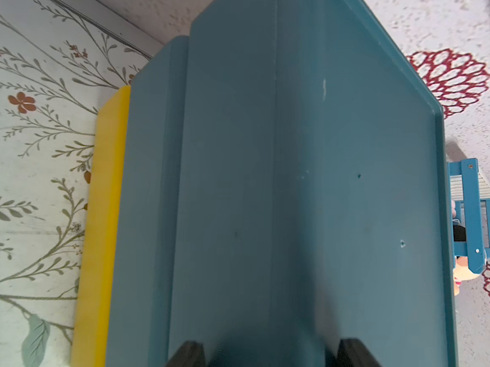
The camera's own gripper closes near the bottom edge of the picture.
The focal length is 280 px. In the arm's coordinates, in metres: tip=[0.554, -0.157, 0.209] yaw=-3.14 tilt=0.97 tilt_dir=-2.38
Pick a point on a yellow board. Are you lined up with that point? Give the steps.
Yellow board: pixel (89, 348)
Where the gripper would land if lowered vertically: (278, 353)
Gap right in the image ≈ -0.019 m
Gap up in the image ≈ -0.029 m
Image right, in the arm's axes = (cos(yaw), sin(yaw)) = (cos(-3.14), sin(-3.14)) = (-1.000, -0.002)
Image up, in the arm's axes = (-sin(yaw), cos(yaw)) = (0.002, -1.000)
Move = gap right · image right + gap up · image up = -0.019 · (-1.000, -0.002) + (-0.029) · (0.002, -1.000) = (0.019, 0.029) m
New position = tip + move = (0.554, -0.157) + (0.019, 0.029) = (0.573, -0.128) m
Length of the move = √(0.019² + 0.029²) = 0.035 m
Lined up (within 0.02 m)? 0.035 ≥ 0.02, so no
